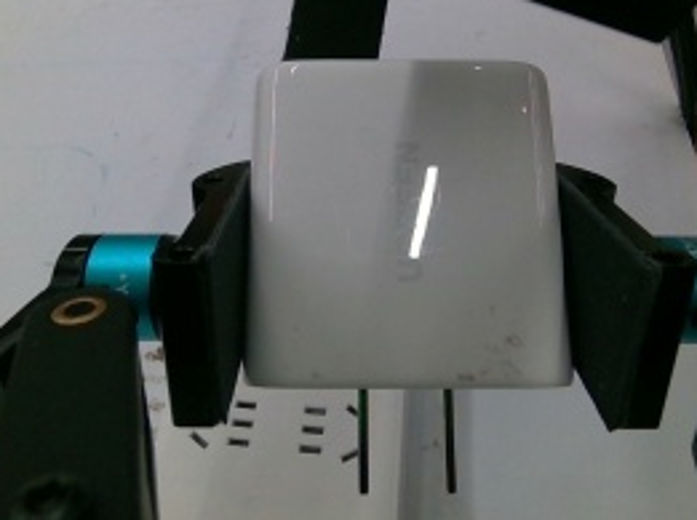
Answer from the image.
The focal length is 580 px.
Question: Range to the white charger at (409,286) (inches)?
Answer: 3.0

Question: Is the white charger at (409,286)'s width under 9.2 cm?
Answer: Yes.

